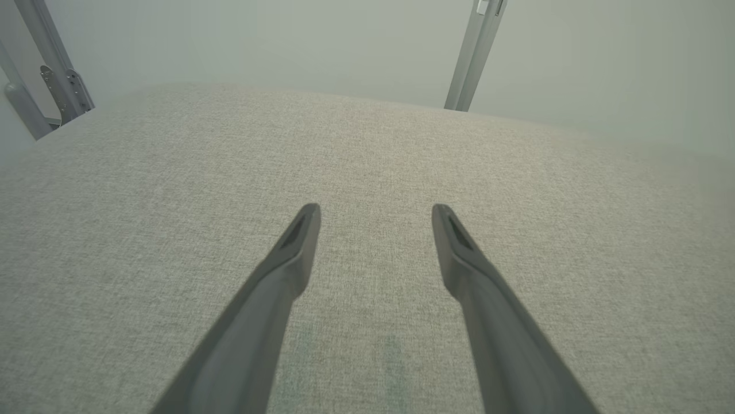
What's the additional depth of the spot at pixel (112,230) compared with the spot at pixel (452,253) in cm? Just the number.
=> 9.8
How far away from the viewer does the spot at pixel (464,102) sit in cm? Just the number.
=> 72.6
Where along the depth axis is the spot at pixel (680,135), counting from the camera in cm? Just the number.
=> 73.8
How far back from the spot at pixel (362,152) is the spot at pixel (393,106) along the optical axis in cm? Just the number.
=> 12.1
